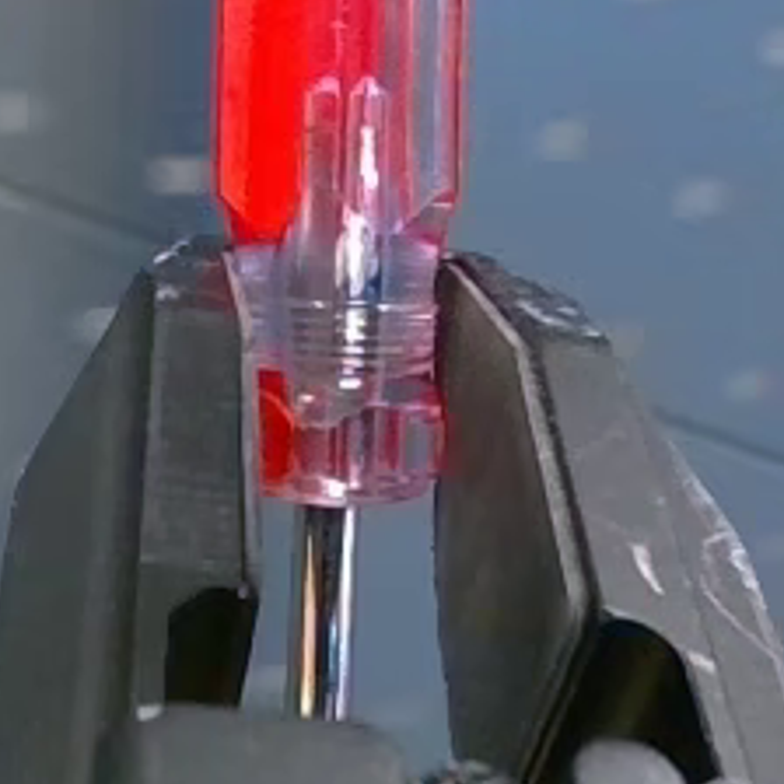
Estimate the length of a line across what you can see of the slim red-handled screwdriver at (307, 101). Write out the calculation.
Physical size ≈ 2.2 cm
Endpoints: (220, 99), (461, 106)
Size in the image = √((461 − 220)² + (106 − 99)²) = 241 px
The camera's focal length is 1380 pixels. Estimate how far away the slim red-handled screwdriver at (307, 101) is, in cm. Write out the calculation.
Depth = focal length × physical size / size in the image = 1380 × 2.2 / 241 = 12.6 cm
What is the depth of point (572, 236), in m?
0.213
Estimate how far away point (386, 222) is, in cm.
11.9
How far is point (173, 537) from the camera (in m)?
0.083
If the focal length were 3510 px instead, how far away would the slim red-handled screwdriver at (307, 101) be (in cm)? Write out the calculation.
Depth = focal length × physical size / size in the image = 3510 × 2.2 / 241 = 32.0 cm
